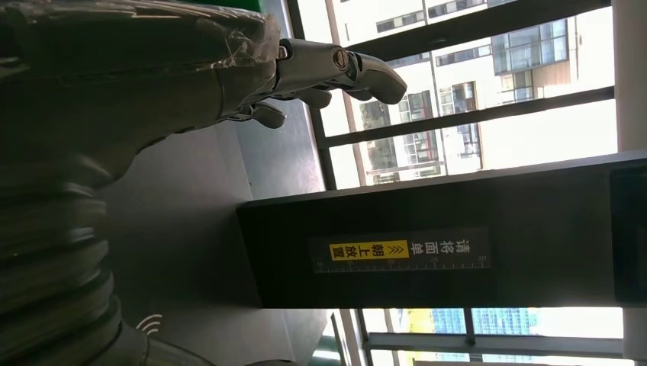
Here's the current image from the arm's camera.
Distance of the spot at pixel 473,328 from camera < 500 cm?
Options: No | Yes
Yes
